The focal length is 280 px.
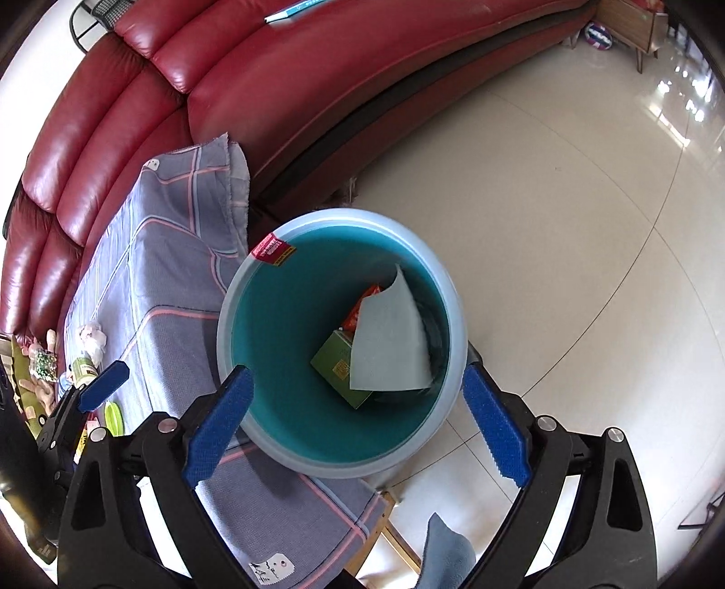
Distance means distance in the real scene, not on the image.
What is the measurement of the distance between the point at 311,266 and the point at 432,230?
1.409 feet

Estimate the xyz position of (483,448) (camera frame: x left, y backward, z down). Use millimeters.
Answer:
(-275, -499, 343)

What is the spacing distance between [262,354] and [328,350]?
10.2 cm

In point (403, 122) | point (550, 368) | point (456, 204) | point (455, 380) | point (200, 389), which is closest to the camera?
point (455, 380)

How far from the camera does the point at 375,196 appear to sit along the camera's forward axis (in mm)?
722

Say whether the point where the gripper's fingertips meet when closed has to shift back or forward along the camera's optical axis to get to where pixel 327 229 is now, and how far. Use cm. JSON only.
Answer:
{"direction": "forward", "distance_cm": 12.3}

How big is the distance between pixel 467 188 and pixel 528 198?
16.3cm

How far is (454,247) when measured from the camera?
620mm

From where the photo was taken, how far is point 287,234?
255 millimetres

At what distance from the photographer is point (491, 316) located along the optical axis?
560mm

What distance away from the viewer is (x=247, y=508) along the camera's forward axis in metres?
0.176

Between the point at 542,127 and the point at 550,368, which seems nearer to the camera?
the point at 550,368

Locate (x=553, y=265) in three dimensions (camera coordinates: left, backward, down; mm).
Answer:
(-448, -527, -61)

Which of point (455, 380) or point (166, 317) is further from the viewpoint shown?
point (166, 317)

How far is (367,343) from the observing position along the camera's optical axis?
13.73 inches

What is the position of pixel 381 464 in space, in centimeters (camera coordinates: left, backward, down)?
(-1.7, -18.0, 12.9)

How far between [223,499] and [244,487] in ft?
0.092

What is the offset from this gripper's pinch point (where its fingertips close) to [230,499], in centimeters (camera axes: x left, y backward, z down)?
(11.0, -4.1, 14.1)

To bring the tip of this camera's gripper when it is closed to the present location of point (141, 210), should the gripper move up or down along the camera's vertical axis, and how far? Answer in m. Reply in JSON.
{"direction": "up", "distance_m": 0.156}

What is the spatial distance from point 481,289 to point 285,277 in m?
0.452

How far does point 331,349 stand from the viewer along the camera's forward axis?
37.4 cm

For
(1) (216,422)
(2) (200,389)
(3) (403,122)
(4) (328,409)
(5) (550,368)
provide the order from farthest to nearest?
(3) (403,122)
(5) (550,368)
(4) (328,409)
(2) (200,389)
(1) (216,422)

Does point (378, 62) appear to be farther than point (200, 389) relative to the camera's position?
Yes

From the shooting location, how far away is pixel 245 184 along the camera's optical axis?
0.415m

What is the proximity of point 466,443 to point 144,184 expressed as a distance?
2.610 feet

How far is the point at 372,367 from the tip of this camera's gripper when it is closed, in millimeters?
213

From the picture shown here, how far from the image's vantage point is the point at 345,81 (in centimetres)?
38.0
